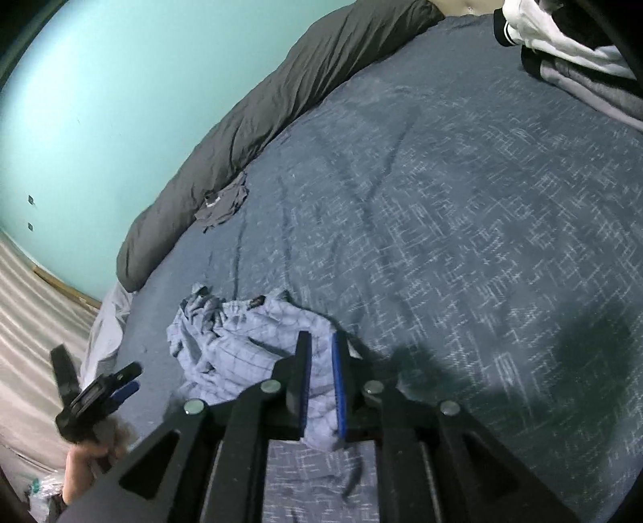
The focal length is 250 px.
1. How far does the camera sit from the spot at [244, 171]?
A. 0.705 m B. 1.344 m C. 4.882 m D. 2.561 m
A
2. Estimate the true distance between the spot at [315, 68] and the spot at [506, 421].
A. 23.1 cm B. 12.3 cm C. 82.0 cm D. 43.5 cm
C
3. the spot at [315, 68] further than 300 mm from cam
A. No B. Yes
B
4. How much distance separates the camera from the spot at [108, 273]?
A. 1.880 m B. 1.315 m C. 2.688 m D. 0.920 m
B
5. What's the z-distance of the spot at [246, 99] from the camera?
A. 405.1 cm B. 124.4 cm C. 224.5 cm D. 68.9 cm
D
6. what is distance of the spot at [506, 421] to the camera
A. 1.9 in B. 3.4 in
B
